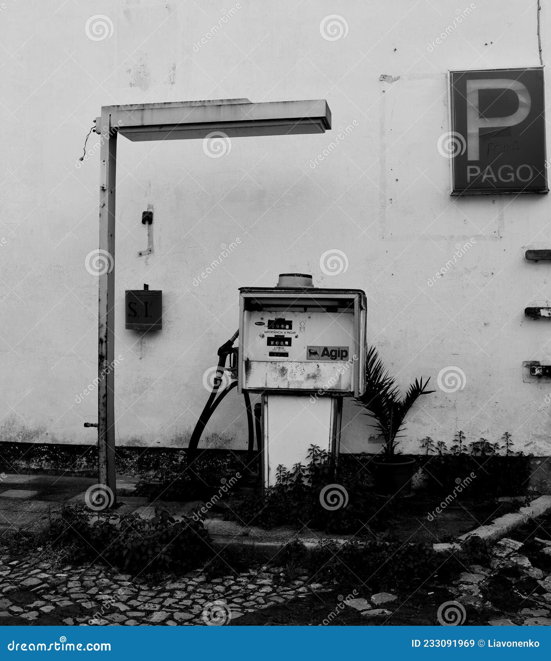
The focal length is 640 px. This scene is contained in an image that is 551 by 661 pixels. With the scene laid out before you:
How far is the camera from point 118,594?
4.13 metres

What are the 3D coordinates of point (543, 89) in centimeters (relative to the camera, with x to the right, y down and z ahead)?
(279, -251, 661)

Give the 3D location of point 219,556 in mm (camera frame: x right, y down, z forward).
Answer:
(-414, 1659, 4668)

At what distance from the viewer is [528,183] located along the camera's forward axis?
6.61 metres

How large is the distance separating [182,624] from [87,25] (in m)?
6.58

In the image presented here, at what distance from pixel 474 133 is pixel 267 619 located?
5219 mm

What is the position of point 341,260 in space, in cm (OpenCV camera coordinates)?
(72, -77, 695)

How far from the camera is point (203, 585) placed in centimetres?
430

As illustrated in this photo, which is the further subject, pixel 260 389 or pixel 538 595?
pixel 260 389

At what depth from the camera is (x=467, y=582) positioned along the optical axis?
441cm

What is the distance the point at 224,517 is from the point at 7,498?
237 cm

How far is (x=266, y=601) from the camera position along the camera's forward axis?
4059mm

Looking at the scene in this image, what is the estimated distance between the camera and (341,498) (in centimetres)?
531

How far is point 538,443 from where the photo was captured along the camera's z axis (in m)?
6.66

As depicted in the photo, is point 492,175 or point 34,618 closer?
point 34,618

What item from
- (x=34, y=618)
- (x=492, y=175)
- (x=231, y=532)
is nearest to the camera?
(x=34, y=618)

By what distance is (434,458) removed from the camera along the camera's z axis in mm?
6723

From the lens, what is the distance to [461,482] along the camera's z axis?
258 inches

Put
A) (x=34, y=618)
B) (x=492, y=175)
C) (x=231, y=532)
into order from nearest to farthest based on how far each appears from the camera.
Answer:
1. (x=34, y=618)
2. (x=231, y=532)
3. (x=492, y=175)

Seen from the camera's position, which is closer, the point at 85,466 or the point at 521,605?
the point at 521,605

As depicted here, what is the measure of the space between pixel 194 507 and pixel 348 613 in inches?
84.3

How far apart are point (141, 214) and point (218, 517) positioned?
359 centimetres

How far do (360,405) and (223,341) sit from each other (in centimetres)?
167
